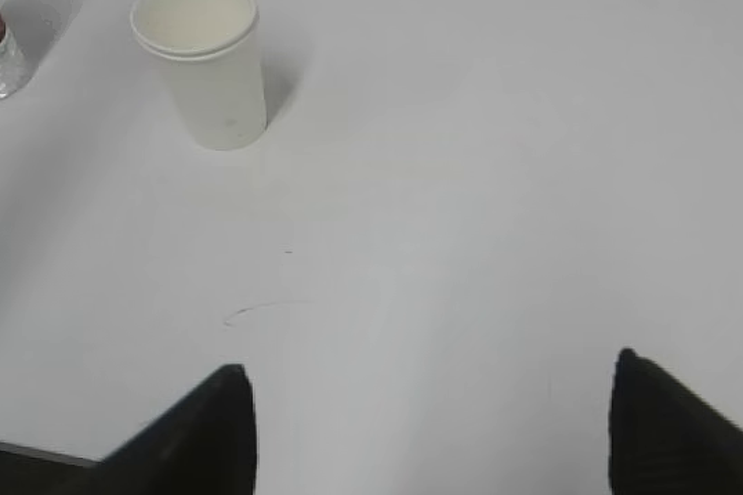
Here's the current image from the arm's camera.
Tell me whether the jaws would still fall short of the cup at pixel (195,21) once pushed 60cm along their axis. No
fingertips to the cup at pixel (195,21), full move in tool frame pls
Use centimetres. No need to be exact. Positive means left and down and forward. [14, -3, 36]
